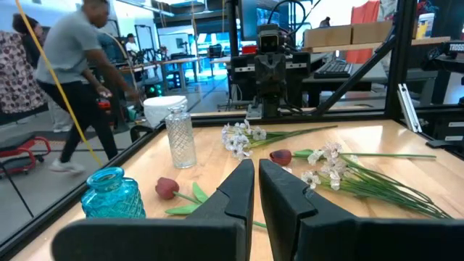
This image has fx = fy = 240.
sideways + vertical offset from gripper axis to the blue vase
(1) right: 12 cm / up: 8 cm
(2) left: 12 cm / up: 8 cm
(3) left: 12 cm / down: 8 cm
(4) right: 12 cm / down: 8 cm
3
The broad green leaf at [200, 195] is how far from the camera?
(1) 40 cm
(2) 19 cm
1
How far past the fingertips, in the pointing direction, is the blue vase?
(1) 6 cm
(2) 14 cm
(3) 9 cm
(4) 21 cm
3
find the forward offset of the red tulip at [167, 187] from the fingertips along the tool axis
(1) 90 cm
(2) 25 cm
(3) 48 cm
2
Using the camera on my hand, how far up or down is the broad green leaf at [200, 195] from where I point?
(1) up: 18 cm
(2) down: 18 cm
2
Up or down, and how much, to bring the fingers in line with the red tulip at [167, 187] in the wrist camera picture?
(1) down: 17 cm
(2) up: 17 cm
1
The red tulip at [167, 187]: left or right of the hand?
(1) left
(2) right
1
